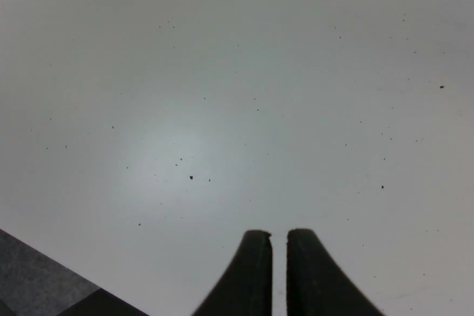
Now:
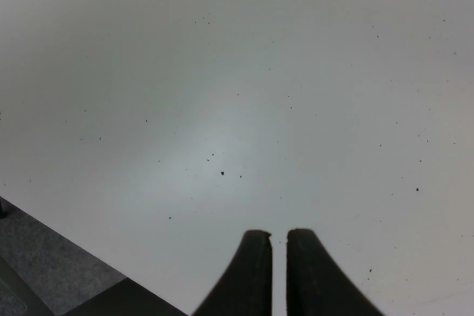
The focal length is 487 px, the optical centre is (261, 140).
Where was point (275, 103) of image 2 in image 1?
[241, 106]
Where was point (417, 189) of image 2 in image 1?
[383, 187]
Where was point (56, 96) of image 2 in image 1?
[20, 105]
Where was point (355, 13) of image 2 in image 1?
[318, 15]
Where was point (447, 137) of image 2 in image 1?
[410, 135]
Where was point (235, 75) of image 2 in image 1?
[202, 79]
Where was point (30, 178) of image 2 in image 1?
out of view
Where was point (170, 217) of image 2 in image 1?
[140, 225]
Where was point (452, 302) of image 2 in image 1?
[420, 298]
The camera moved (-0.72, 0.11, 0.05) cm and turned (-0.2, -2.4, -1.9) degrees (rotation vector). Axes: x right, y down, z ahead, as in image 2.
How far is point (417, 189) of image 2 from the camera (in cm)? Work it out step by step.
In image 1: (383, 187)
Lens distortion: small
With the camera's turn undone = (383, 187) rotated by (0.2, 2.4, 1.9) degrees = (403, 190)
Parallax in x = 403 − 417 = -14 px
Pixels from centre = 403 − 261 = 142 px
Depth = (focal length × move right − pixels from centre × move ahead) / parallax = (487 × (-0.72) − 142 × 0.05) / (-14) = (-350.64 − 7.1) / (-14) = -357.74 / (-14) = 25.6 cm
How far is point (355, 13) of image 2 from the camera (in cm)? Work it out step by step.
In image 1: (318, 15)
Lens distortion: small
With the camera's turn undone = (318, 15) rotated by (0.2, 2.4, 1.9) degrees = (343, 15)
Parallax in x = 343 − 355 = -12 px
Pixels from centre = 343 − 261 = 82 px
Depth = (focal length × move right − pixels from centre × move ahead) / parallax = (487 × (-0.72) − 82 × 0.05) / (-12) = (-350.64 − 4.1) / (-12) = -354.74 / (-12) = 29.6 cm
